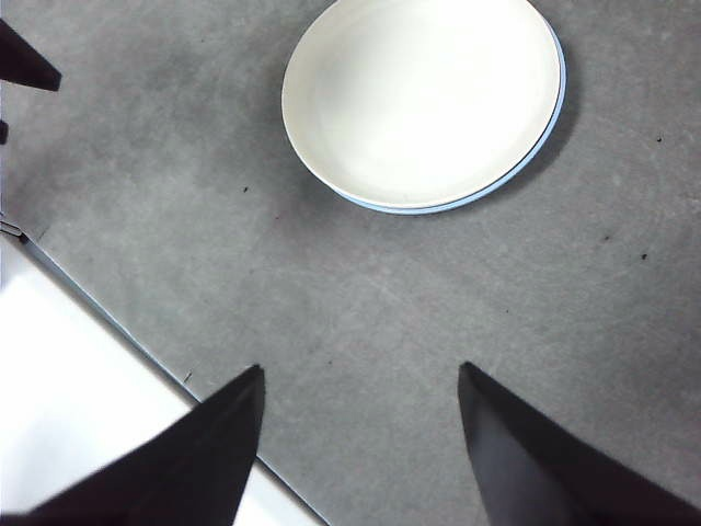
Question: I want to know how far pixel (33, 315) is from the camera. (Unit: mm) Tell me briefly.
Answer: Looking through the camera, pixel (33, 315) is about 440 mm away.

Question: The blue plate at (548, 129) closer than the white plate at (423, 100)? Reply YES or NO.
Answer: YES

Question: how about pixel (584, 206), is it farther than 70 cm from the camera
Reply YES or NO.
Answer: NO

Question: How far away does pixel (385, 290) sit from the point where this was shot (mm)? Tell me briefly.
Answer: The z-distance from the camera to pixel (385, 290) is 356 mm.

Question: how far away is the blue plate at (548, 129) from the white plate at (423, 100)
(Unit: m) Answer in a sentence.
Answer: The distance separating the white plate at (423, 100) and the blue plate at (548, 129) is roughly 0.103 m.

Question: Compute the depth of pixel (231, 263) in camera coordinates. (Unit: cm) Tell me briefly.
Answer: Looking through the camera, pixel (231, 263) is about 40.0 cm away.

